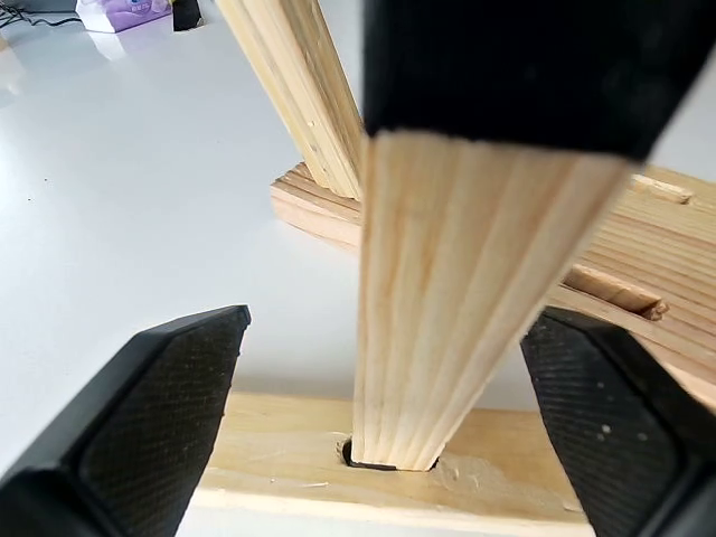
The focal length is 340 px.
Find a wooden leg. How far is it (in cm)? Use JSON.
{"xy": [282, 34], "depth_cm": 12.1}
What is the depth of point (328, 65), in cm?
13.5
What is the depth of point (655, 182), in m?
0.189
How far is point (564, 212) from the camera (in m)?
0.042
